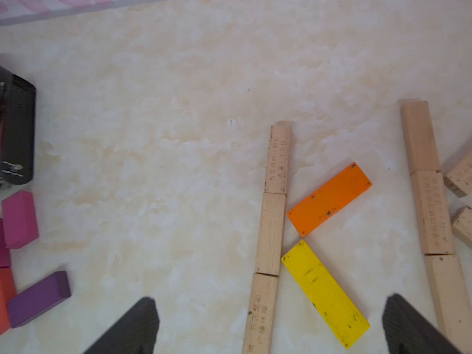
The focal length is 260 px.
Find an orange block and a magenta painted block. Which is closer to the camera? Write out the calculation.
Orange block: pixel (349, 183), depth ≈ 27.0 cm
Magenta painted block: pixel (18, 205), depth ≈ 31.8 cm
Comparison: 27.0 < 31.8
Answer: orange block
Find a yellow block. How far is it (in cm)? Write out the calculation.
Pixel: (336, 308)
Edges: (313, 303), (337, 284)
Span in the image = √((337 − 313)² + (303 − 284)²) = 31 px
Real span ≈ 2.8 cm
Distance from the camera = focal length × real span ÷ span in the image = 260 × 2.8 ÷ 31 = 23.5 cm
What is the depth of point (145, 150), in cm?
33.3
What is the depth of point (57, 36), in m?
0.423
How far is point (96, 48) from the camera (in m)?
0.401
